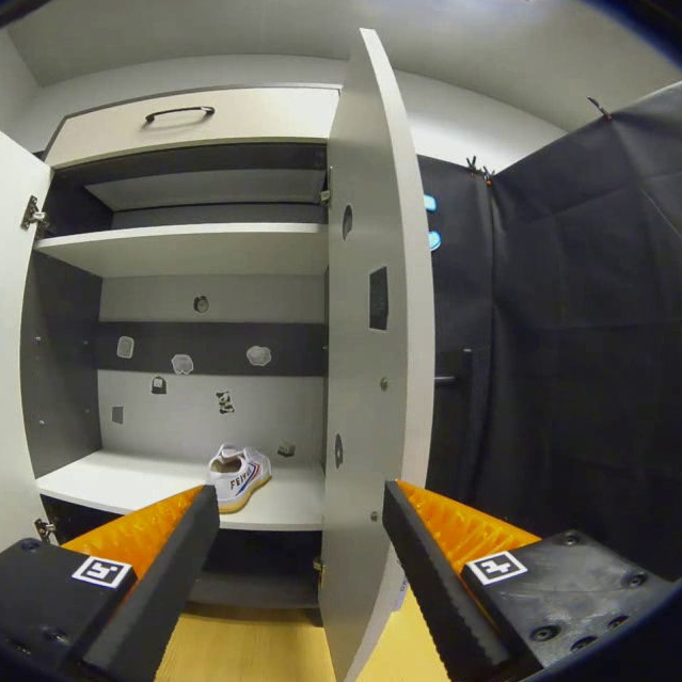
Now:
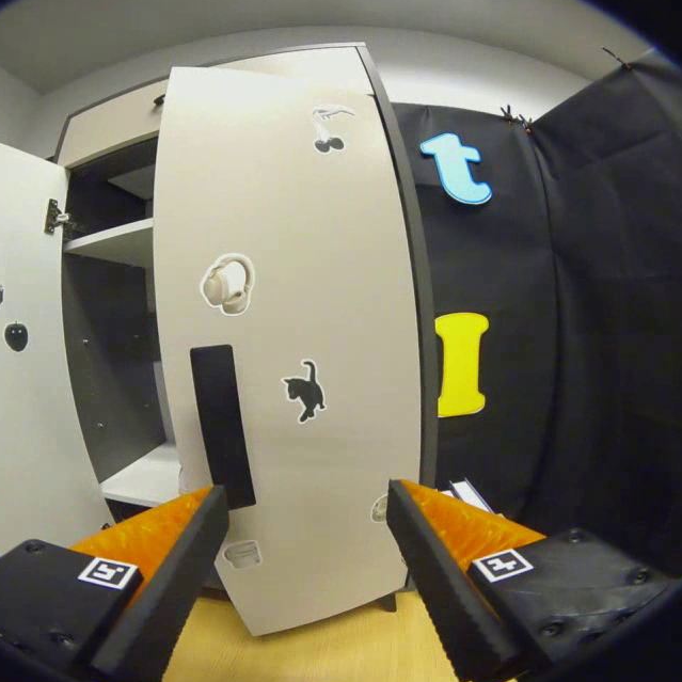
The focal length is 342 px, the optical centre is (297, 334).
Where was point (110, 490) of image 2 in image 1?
[46, 487]
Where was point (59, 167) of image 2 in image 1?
[45, 165]
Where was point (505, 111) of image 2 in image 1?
[470, 162]
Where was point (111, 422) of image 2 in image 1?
[52, 420]
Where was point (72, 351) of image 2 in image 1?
[24, 345]
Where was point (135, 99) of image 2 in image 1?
[132, 111]
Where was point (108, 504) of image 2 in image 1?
[42, 500]
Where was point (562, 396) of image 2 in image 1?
[492, 435]
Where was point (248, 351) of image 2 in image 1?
moved
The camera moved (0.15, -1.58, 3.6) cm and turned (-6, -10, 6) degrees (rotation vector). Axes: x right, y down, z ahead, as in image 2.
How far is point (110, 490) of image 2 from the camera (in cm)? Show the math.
In image 1: (46, 487)
Lens distortion: too large to triangulate
Estimated depth ≈ 44.5 cm
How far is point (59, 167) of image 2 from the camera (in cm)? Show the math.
In image 1: (45, 165)
Lens distortion: too large to triangulate
Estimated depth ≈ 37.3 cm
